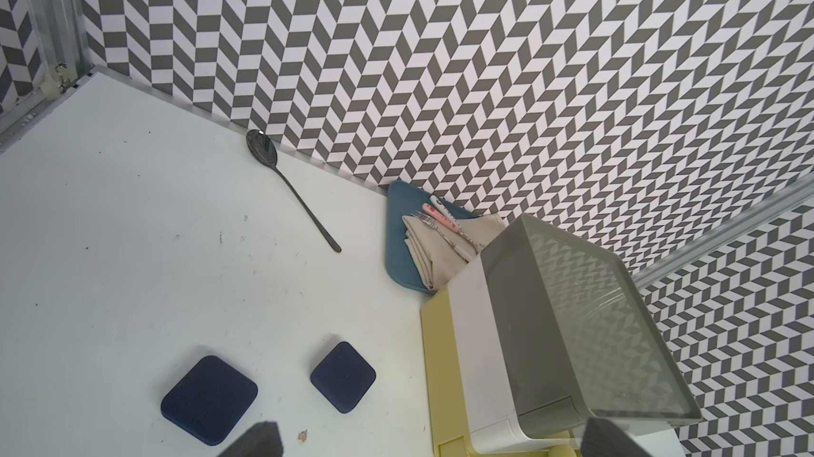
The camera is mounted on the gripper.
**does the tool need to go right to center on the cloth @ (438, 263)
Write 1 for yes and 0 for no.**
1

**How far off is the cloth from whoever took this picture? No need to be exact.**
Roughly 52 cm

